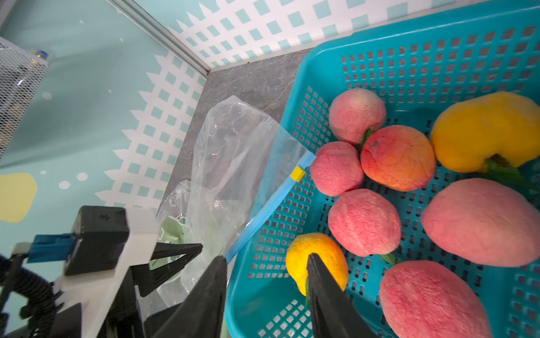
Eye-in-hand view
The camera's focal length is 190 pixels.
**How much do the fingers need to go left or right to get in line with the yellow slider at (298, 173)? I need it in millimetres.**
right 35

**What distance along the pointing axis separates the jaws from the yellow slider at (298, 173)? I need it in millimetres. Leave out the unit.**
121

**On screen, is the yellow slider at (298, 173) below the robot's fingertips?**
no

